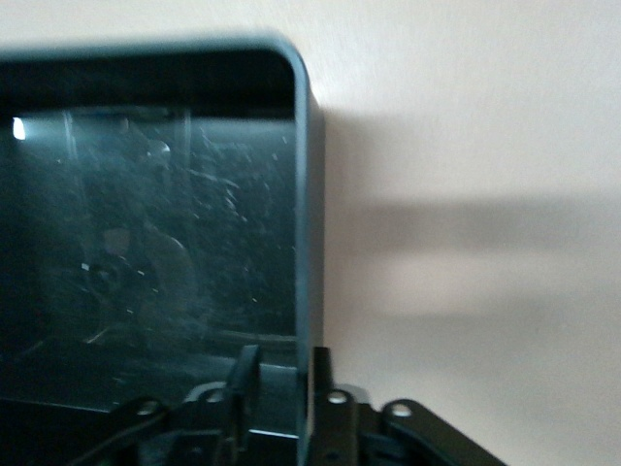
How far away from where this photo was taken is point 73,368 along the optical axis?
0.270 m

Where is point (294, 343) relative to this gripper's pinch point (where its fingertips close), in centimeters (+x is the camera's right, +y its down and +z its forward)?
(-0.1, 0.9, 7.3)

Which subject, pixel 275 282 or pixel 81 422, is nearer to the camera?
pixel 275 282

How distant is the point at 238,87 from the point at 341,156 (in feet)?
0.223

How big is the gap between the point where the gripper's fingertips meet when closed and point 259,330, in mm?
80

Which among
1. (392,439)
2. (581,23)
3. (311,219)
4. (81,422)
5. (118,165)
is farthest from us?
(81,422)

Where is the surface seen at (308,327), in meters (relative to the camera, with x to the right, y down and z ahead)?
(-0.002, 0.031, 0.124)

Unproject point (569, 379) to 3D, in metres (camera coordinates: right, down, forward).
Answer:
(0.151, 0.085, 0.219)

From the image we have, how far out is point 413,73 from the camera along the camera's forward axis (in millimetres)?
198

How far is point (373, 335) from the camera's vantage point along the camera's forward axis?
23.4 centimetres

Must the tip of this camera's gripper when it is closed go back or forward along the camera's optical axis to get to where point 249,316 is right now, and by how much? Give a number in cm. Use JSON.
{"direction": "forward", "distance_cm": 7.5}

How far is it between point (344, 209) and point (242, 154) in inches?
2.66

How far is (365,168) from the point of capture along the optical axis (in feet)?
0.698

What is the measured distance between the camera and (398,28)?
19.4cm

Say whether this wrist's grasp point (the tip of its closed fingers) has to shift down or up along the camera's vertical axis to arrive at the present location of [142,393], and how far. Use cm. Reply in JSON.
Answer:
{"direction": "down", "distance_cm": 5.3}

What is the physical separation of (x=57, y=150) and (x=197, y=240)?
10.6 centimetres

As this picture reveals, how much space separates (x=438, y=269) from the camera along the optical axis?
218mm

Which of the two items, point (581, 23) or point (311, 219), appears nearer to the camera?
point (311, 219)

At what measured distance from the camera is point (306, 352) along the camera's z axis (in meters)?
0.125

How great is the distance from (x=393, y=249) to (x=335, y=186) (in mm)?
50

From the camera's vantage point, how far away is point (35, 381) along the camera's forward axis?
27.7 cm

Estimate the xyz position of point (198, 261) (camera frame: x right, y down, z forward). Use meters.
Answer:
(-0.072, 0.017, 0.237)

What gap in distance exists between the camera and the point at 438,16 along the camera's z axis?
0.624 feet

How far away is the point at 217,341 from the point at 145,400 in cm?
13.3

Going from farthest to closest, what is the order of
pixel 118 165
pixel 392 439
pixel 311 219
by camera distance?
pixel 118 165
pixel 311 219
pixel 392 439

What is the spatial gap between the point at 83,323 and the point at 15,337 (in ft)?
0.196

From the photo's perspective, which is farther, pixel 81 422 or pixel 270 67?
pixel 81 422
